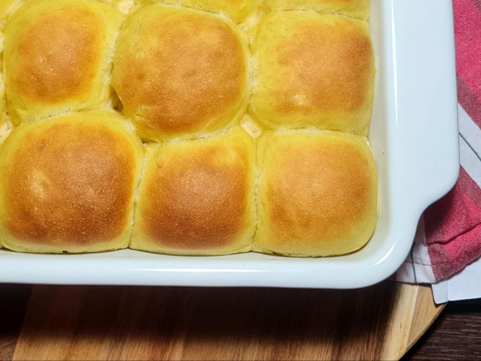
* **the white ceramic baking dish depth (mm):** 583
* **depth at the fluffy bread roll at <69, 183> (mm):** 565
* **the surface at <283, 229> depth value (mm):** 574
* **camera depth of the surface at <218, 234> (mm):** 571
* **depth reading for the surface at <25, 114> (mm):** 584
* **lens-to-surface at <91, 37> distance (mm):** 576
